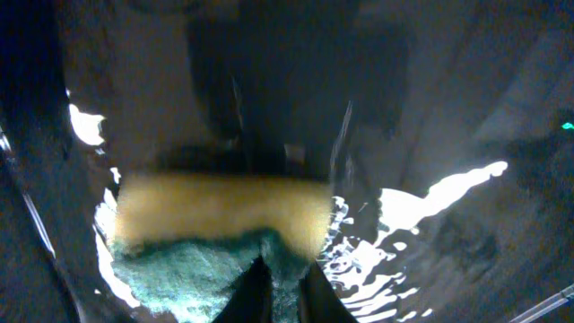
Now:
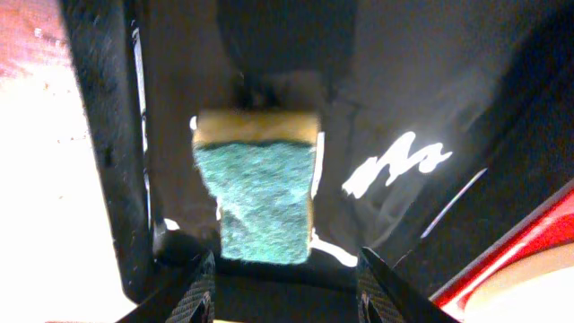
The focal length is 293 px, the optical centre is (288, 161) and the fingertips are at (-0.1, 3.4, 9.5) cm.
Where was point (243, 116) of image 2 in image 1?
[206, 184]
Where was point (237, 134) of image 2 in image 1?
[188, 220]
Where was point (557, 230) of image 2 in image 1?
out of view
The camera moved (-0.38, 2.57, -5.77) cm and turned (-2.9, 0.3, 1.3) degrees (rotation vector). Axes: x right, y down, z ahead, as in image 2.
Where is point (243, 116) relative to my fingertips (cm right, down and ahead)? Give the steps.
Same point in image 1: (206, 184)
Lens distortion: small
With the camera's turn undone = (206, 184) rotated by (2.9, -0.3, -1.3) degrees = (205, 171)
Parallax in y = 171 - 116 = 55 px
Pixels from centre = 171 - 161 = 10 px
Depth = (focal length * move down - pixels from centre * move ahead) / parallax = (293 * 2.57 - 10 * (-5.77)) / 55 = (753.01 - (-57.7)) / 55 = 810.71 / 55 = 14.7 cm
Right of the camera = (x - centre x) * depth / focal length = (243 - 288) * 14.7 / 293 = -2.3 cm
Down from the camera = (y - centre y) * depth / focal length = (116 - 161) * 14.7 / 293 = -2.3 cm
From the fingertips = (right, down, depth) - fingertips = (-2.3, -2.3, 14.7) - (-0.1, 3.4, 9.5) = (-2.2, -5.7, 5.2) cm
Would the fingertips close on that exact spot? no
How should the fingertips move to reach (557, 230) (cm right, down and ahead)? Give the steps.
Same point in image 1: out of view, so can't triangulate
Depth by eye: about 18.0 cm
Right of the camera: about 16.8 cm
Down from the camera: about 4.3 cm
From the fingertips = (right, down, depth) - fingertips = (16.8, 4.3, 18.0) - (-0.1, 3.4, 9.5) = (16.9, 0.9, 8.5) cm
Would the fingertips close on that exact spot? no
